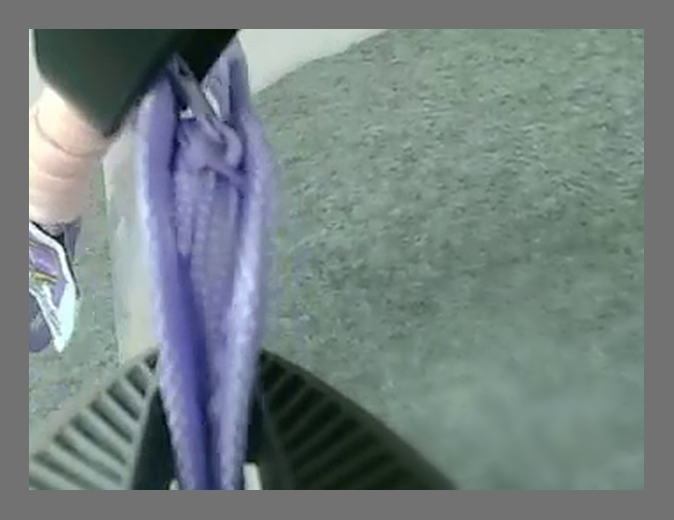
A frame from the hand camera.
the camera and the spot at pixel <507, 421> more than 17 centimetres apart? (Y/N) Y
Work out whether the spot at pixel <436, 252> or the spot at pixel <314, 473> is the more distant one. The spot at pixel <436, 252>
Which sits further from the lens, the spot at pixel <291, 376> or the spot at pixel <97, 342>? The spot at pixel <97, 342>
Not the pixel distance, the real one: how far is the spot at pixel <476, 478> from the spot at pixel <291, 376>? 21.5 centimetres
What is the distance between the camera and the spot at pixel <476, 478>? 31.6 centimetres
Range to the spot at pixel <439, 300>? 39.0 centimetres
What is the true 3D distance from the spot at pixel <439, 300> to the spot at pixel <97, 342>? 17.1 centimetres
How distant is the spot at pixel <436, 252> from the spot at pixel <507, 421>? 10.9 centimetres
